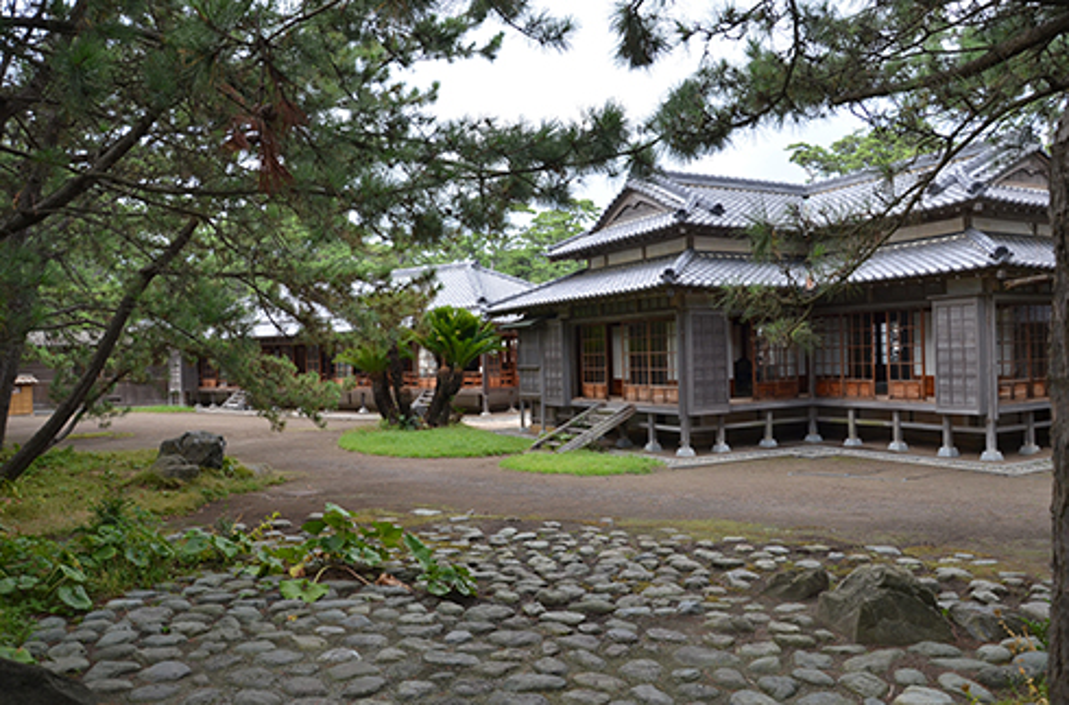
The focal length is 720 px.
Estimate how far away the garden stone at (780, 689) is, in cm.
362.1
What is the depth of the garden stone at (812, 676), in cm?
372.5
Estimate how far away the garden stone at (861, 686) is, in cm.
361.1
